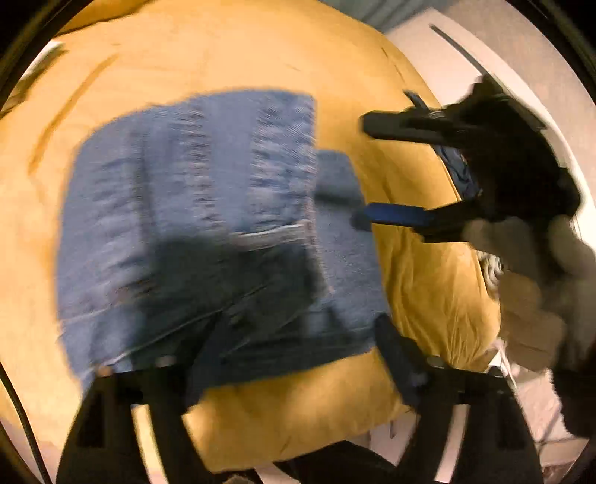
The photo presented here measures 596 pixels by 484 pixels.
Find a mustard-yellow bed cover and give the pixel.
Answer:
(231, 48)

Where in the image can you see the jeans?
(194, 223)

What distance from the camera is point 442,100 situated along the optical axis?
0.621 metres

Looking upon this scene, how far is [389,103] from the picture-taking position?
380mm
